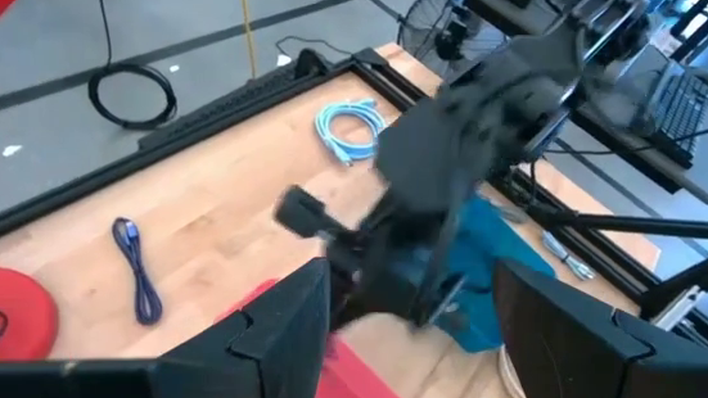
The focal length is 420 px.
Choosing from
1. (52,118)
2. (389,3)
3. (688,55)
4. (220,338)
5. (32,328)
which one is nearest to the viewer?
(220,338)

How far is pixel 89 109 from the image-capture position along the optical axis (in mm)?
1673

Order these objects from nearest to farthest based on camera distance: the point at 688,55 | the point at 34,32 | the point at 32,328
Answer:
1. the point at 32,328
2. the point at 34,32
3. the point at 688,55

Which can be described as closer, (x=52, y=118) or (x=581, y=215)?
(x=581, y=215)

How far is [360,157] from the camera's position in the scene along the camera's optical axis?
28.80 inches

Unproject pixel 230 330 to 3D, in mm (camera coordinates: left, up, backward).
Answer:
(20, -22, -69)

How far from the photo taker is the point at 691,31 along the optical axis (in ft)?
10.804

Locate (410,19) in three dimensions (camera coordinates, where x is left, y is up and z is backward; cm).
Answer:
(-29.5, 93.6, -215.3)

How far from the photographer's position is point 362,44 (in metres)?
2.472

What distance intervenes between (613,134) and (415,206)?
35.11 inches

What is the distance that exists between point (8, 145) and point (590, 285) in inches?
72.33

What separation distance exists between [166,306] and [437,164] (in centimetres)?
41.9

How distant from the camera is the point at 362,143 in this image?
0.766 m

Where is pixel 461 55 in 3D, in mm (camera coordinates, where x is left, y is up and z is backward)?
(-560, 743, -2130)

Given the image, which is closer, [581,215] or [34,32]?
[581,215]

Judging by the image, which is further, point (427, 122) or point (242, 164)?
point (242, 164)

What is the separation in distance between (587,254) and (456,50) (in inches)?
63.00

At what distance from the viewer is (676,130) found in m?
0.926

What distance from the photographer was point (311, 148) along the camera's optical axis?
72.5 centimetres

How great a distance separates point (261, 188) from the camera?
0.648m

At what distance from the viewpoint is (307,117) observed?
30.15 inches

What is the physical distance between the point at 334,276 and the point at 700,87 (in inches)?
51.35

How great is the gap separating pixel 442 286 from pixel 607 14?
0.858 feet
